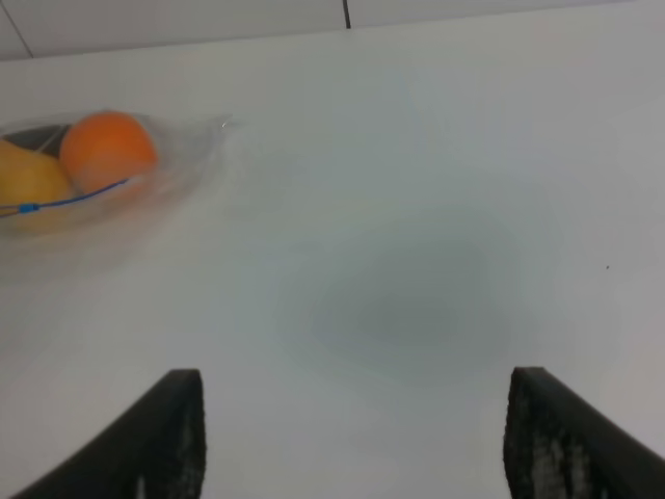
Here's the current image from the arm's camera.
The depth of the bag near 95,167 is 488 millimeters.
The depth of pixel 632,322 is 356 millimeters.
The depth of pixel 314,368 is 367 millimeters.
The depth of pixel 642,128 is 454 millimeters.
The depth of pixel 82,26 is 629 millimeters.
The depth of pixel 68,363 is 398 millimeters.
Checking pixel 636,92 against pixel 618,365, the one with less depth is pixel 618,365.
The vector from the bag near 95,167 to pixel 68,363 has a length of 163 millimeters.
